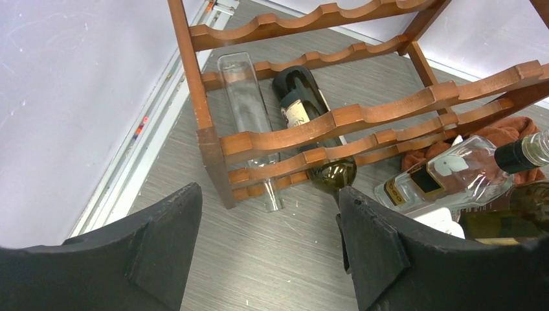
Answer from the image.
If you number the objects in this photo along a horizontal line so that the dark bottle at pixel (303, 105) gets a larger number than the wine bottle at pixel (458, 181), do you start counting from the right or left?
right
Does a tool sliding straight from the dark bottle at pixel (303, 105) to the wine bottle at pixel (458, 181) move toward the image's right edge?
yes
